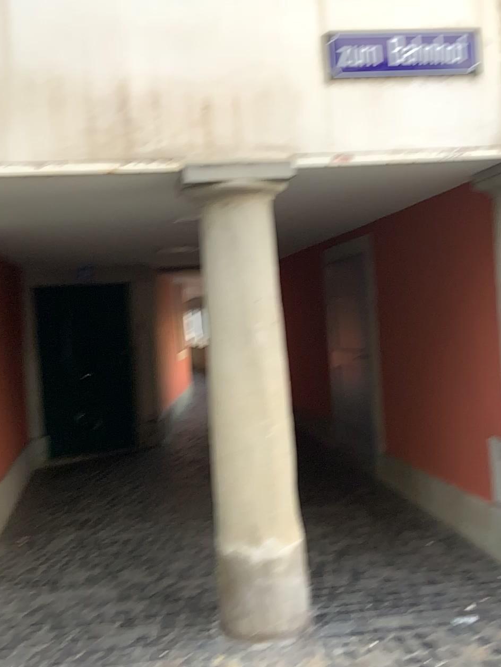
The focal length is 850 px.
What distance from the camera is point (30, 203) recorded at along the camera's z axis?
14.6ft

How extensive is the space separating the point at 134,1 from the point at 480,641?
3.29m

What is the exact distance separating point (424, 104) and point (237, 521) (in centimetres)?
220

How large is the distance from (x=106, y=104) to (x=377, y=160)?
4.23 feet

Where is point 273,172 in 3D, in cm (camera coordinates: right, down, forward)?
(11, -74, 393)

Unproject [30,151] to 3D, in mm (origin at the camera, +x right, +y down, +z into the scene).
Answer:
(-969, -801, 3818)

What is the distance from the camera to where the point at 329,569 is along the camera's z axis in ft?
16.0

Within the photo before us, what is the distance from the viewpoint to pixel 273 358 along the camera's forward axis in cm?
403

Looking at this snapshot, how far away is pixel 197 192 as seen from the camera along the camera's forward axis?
13.7ft

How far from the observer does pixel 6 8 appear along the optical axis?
380 cm

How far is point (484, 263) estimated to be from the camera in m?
4.65

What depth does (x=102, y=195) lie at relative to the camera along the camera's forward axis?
14.0 feet

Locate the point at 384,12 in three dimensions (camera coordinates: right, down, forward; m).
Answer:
(0.64, -1.54, 4.06)

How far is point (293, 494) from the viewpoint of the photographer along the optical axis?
4.18 meters

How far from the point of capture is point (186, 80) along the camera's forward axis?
3.92 metres
